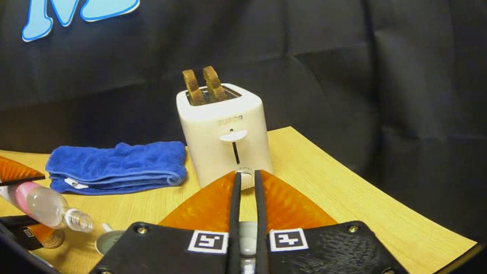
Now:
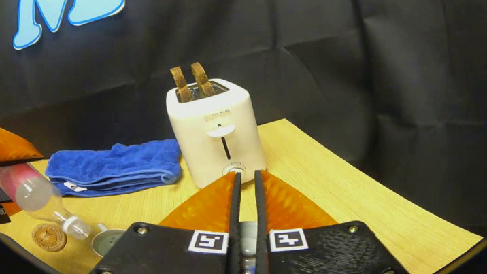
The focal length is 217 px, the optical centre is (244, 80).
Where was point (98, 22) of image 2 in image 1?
[111, 19]
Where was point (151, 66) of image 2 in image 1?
[162, 67]
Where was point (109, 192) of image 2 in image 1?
[112, 191]
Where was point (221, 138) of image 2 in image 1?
[232, 143]
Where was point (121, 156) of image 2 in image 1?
[125, 155]
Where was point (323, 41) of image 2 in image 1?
[333, 51]
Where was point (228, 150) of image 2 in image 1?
[238, 155]
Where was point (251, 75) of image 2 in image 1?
[260, 82]
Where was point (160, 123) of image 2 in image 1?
[167, 124]
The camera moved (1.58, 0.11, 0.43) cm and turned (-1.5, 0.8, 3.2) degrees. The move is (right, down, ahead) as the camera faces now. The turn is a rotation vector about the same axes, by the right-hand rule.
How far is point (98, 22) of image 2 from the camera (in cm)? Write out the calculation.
In image 1: (111, 19)
Lens distortion: too large to triangulate
Depth ≈ 40.0 cm
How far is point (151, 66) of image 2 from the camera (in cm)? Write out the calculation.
In image 1: (162, 67)
Lens distortion: too large to triangulate
Depth ≈ 47.4 cm
